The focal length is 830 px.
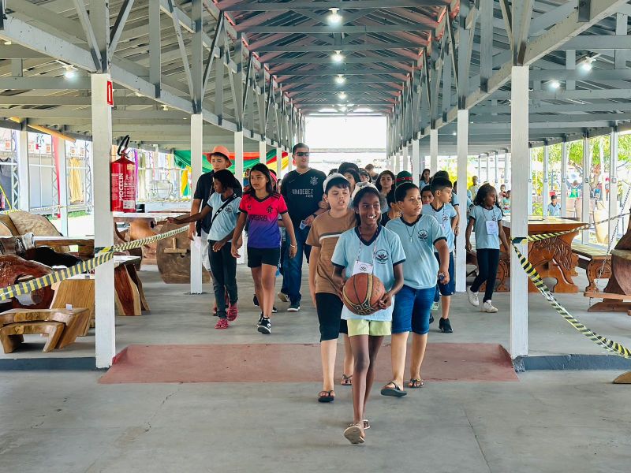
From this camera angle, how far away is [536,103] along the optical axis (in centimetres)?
1622

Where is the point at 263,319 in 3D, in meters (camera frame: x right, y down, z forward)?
(-0.51, 0.83, 8.29)

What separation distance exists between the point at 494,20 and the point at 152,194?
14113mm

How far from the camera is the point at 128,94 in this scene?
1844cm

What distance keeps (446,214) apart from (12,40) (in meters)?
4.85

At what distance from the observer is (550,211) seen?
24266 millimetres

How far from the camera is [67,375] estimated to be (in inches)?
269

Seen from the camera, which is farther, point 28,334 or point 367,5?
point 367,5

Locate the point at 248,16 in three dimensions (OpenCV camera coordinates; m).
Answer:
(-1.26, -4.16, 15.75)

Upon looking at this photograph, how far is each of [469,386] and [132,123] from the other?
11258 millimetres

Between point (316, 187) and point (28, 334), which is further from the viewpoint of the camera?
point (316, 187)

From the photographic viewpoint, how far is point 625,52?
13.4 m

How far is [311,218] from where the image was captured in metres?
8.95

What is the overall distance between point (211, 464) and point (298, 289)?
5314mm

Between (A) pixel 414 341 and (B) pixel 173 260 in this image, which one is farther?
(B) pixel 173 260

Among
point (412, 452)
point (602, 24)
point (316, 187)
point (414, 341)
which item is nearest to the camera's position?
point (412, 452)

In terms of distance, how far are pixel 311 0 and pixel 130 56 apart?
3596mm

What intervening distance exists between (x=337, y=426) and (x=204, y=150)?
26124 millimetres

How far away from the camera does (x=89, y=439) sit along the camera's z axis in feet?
16.5

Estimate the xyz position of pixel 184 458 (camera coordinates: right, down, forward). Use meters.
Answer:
(-0.74, 1.25, 4.66)

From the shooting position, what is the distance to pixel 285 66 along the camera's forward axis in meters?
22.6

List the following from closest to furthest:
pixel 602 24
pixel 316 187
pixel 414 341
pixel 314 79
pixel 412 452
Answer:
1. pixel 412 452
2. pixel 414 341
3. pixel 316 187
4. pixel 602 24
5. pixel 314 79

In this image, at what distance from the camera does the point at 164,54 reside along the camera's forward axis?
15.1m
